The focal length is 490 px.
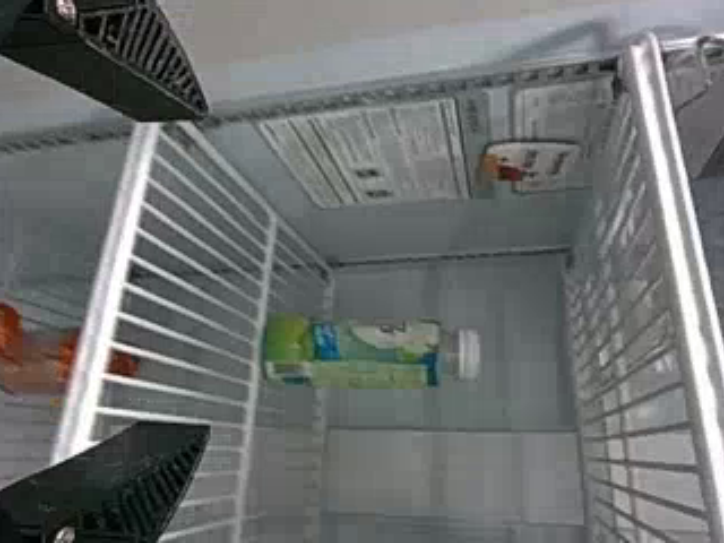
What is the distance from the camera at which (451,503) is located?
0.49 meters

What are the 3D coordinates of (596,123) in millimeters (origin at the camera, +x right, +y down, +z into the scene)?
(159, -101, 323)

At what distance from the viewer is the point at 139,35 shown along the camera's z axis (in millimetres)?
147

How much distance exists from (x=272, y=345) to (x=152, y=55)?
0.28 m

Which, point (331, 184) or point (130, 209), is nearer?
point (130, 209)

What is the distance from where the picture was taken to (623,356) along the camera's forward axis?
317mm

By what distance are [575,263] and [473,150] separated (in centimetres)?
19.5

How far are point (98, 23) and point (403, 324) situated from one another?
1.001 feet

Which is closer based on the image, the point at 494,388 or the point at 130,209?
the point at 130,209

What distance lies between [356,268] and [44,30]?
484 millimetres

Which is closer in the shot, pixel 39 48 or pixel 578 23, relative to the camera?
pixel 39 48

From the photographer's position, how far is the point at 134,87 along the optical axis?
6.06 inches

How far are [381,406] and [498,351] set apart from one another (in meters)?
0.14

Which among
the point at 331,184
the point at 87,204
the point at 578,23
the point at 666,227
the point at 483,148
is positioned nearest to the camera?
the point at 666,227

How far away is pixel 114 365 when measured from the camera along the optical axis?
1.568 feet

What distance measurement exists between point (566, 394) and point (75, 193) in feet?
1.70

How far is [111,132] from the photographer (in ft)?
1.21

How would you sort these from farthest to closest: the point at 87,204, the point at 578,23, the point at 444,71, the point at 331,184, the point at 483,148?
the point at 87,204, the point at 331,184, the point at 483,148, the point at 444,71, the point at 578,23

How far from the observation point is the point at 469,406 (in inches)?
20.73

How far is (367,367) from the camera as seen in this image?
0.40 m

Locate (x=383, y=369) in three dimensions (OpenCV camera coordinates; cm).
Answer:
(1.8, 7.9, 39.4)

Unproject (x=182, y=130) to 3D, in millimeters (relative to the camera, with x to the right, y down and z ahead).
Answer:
(-120, -95, 336)

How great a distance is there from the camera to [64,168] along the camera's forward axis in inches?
16.64
